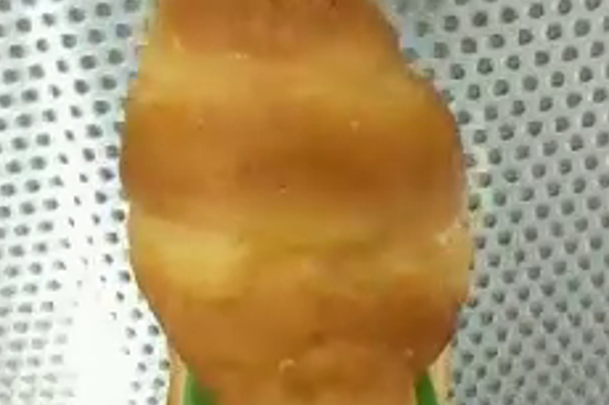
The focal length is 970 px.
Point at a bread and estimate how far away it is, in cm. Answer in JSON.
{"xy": [292, 173], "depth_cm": 11.0}
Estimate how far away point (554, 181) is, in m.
0.28
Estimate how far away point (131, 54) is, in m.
0.27
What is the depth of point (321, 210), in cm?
11.0
